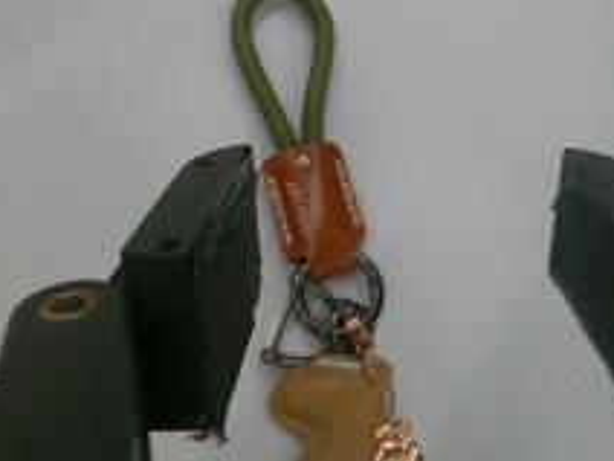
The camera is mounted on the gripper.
[INFO] pixel (175, 262) range from camera: 77 mm.
[INFO] distance camera to pixel (372, 134): 206 mm.
[INFO] pixel (186, 131) → pixel (79, 355) length: 140 mm.
[INFO] depth at pixel (79, 355): 69 mm.
[INFO] farther from lens, pixel (545, 291) or pixel (600, 7): Pixel (600, 7).
[INFO] viewer distance to pixel (186, 131): 201 mm.
[INFO] pixel (447, 395) depth (from camera): 186 mm.
